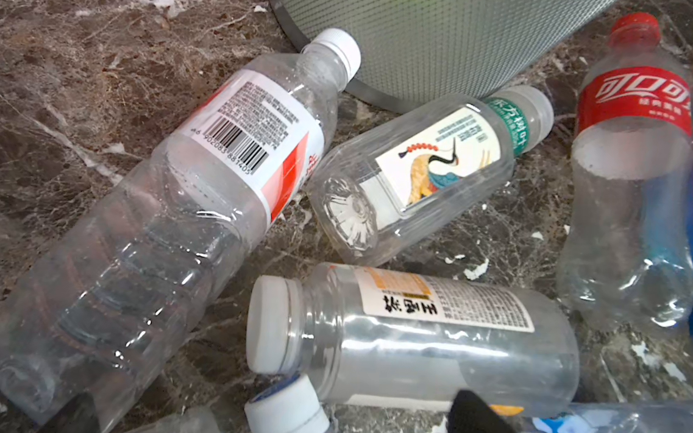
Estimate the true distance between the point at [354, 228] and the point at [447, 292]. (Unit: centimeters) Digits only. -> 5.2
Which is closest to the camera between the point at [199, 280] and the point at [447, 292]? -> point at [199, 280]
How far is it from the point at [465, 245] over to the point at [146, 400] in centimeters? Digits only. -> 20.5
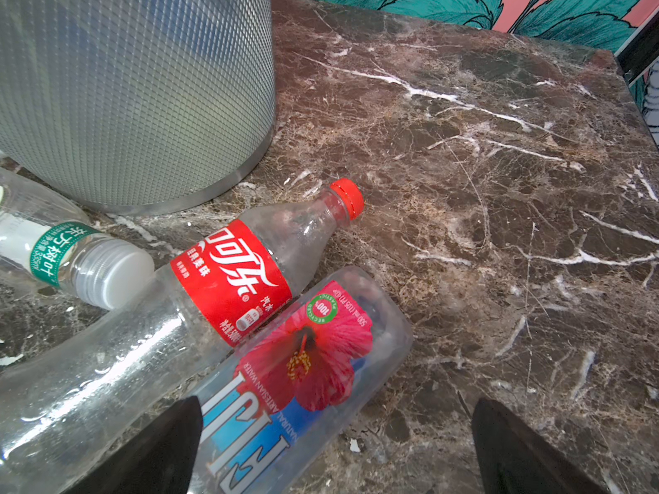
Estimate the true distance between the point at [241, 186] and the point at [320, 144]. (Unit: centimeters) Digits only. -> 8.7
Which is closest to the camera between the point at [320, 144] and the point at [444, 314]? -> point at [444, 314]
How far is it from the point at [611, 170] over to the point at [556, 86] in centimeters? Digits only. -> 12.5
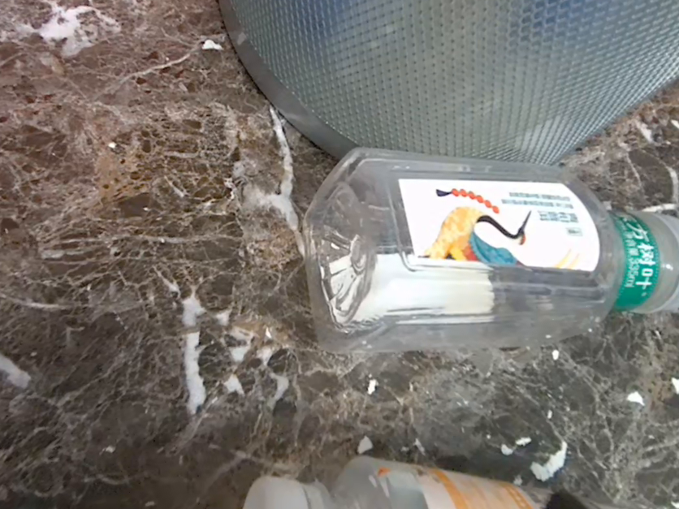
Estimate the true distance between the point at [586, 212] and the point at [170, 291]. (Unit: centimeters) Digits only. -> 15.4
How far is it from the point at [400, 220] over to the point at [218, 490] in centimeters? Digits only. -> 10.1
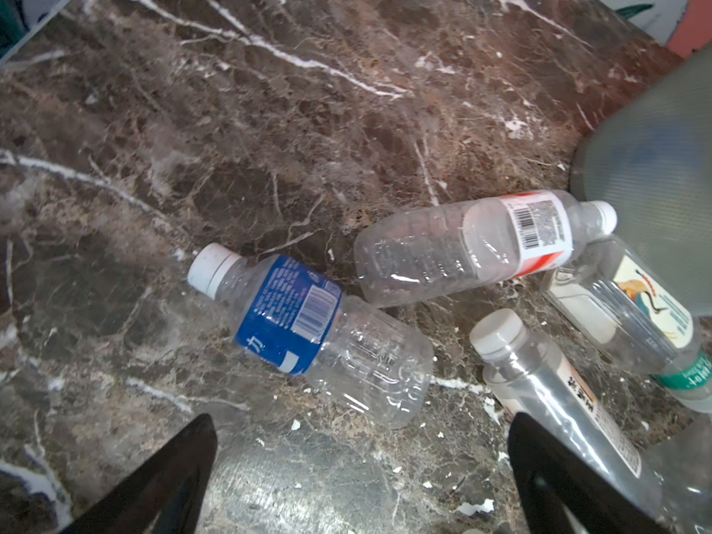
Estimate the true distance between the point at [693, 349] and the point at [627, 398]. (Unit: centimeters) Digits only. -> 7.4
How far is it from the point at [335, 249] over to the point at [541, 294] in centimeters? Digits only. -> 19.4
